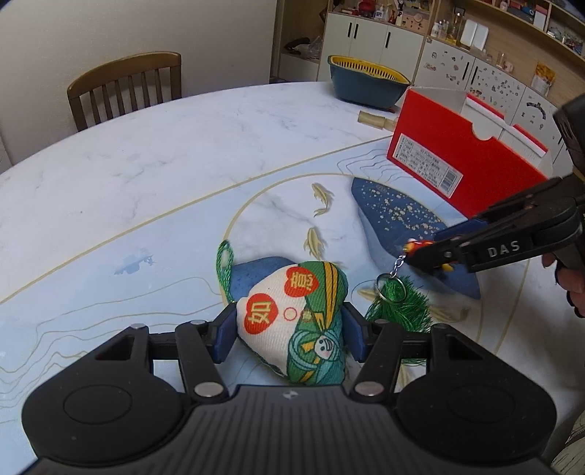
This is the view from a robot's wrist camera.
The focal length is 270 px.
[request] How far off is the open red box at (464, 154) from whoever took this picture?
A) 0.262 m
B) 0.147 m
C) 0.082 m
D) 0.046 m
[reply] A
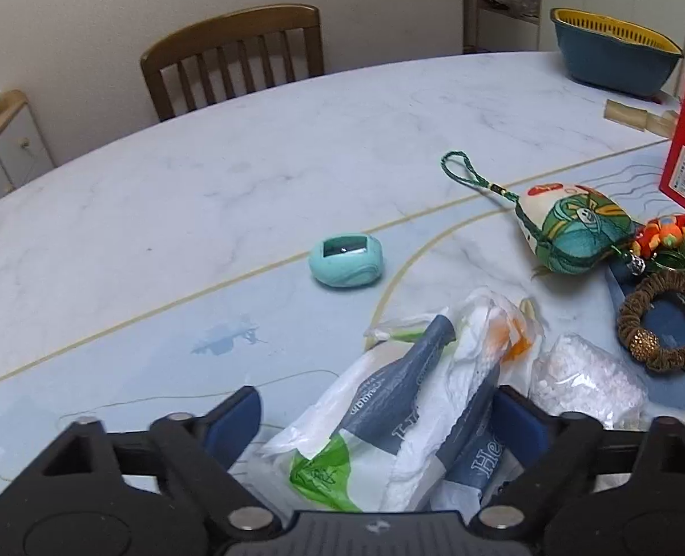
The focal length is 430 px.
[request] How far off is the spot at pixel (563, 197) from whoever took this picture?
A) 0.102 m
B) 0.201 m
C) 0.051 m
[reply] B
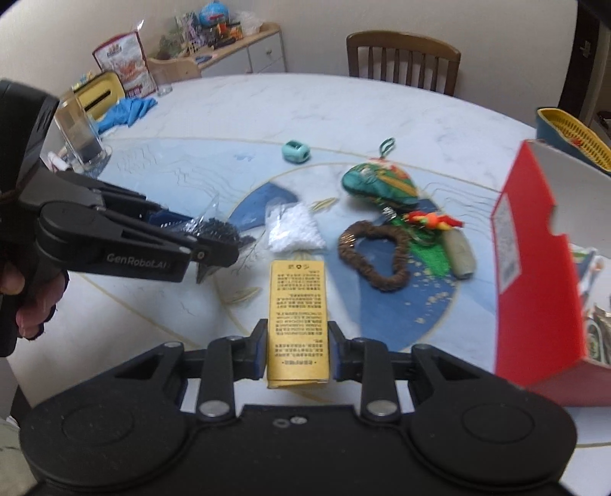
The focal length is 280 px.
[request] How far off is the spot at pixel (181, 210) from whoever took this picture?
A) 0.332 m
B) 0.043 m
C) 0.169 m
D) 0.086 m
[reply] A
